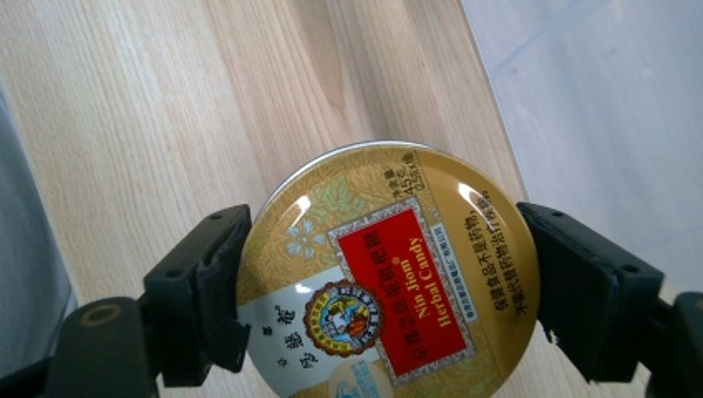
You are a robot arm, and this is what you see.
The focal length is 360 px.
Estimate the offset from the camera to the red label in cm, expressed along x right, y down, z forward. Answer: 0.7, 1.1, 7.1
